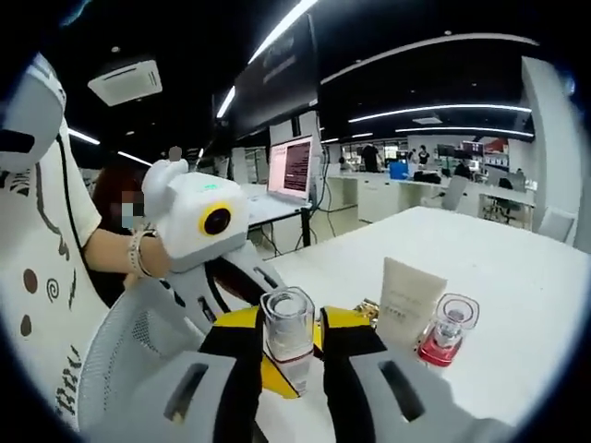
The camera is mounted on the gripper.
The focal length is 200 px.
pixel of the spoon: Spoon not visible
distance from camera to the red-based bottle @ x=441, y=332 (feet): 0.3
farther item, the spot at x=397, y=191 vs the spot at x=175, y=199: spot at x=397, y=191
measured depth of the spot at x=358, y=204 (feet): 10.0
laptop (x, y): x=291, y=171
